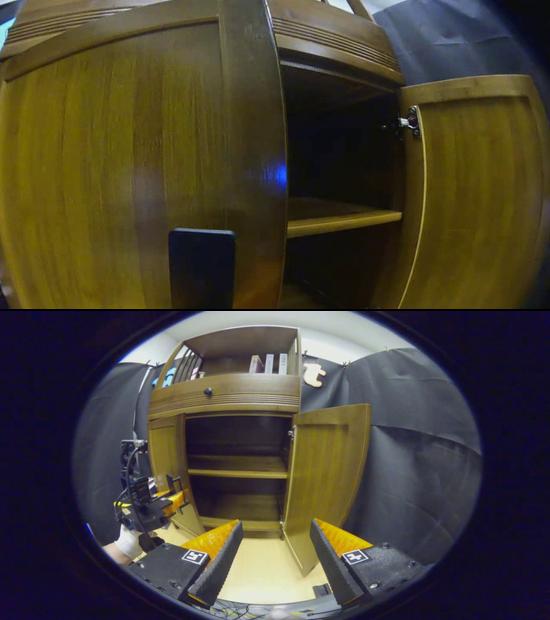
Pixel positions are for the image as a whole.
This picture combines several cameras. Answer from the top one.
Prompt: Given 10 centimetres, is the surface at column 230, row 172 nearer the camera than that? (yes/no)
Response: no

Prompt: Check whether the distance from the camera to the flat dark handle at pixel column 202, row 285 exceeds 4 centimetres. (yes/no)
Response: yes

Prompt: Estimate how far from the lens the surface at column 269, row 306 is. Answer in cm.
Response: 12.9

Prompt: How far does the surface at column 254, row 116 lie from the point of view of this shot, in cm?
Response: 14.0

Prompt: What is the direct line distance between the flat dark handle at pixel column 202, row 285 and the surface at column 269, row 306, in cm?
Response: 6.4

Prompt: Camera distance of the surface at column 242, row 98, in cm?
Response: 14.0

